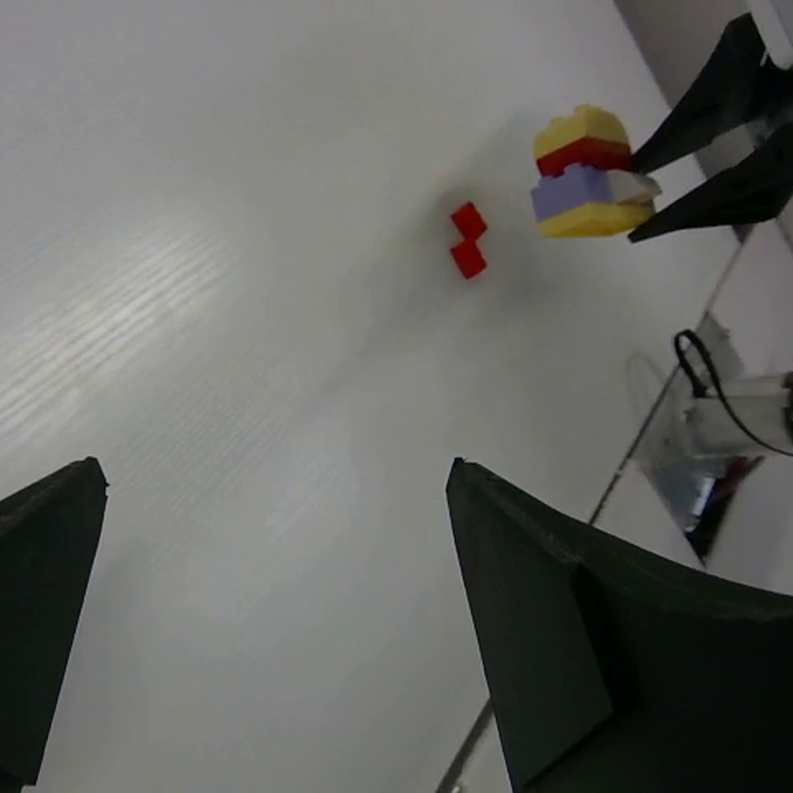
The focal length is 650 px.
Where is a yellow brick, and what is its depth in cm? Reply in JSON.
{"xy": [590, 123], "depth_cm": 36.9}
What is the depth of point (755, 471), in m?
0.61
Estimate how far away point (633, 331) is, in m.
0.54
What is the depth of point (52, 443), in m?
0.29
